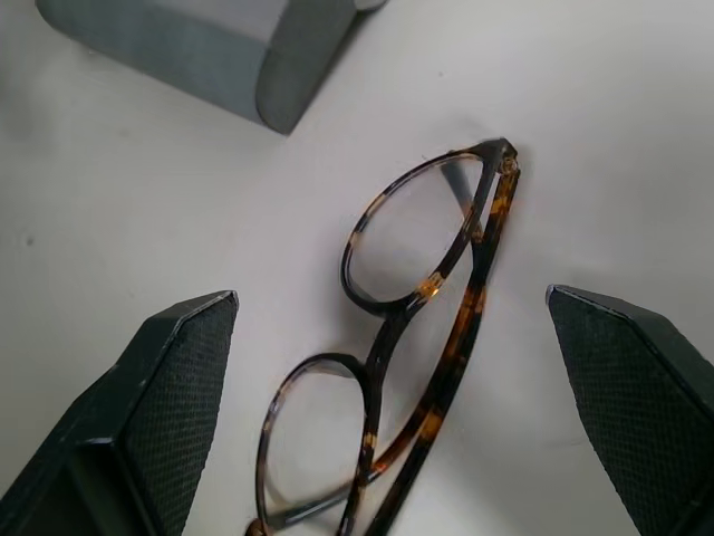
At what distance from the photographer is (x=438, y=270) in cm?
13.4

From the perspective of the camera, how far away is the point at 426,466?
0.119 m

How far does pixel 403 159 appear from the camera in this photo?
5.90 inches

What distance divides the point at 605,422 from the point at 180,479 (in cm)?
7.4

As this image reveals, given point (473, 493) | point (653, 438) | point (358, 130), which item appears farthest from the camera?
point (358, 130)

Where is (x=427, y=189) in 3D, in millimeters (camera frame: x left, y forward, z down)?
(-25, 143, -25)

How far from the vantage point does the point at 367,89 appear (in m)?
0.165

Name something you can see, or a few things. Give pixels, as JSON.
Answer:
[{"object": "glasses", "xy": [391, 324]}]

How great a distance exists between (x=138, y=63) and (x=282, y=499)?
18.2cm

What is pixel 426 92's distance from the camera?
0.155 m

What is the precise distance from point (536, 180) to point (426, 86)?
54 mm

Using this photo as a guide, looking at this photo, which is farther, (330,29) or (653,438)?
(330,29)

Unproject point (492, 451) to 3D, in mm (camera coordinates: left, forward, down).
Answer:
(-37, 113, 48)

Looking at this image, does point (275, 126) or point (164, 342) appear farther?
point (275, 126)

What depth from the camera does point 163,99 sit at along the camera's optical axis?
0.200m

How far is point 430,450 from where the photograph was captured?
12.0 cm

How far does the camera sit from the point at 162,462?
0.209 feet
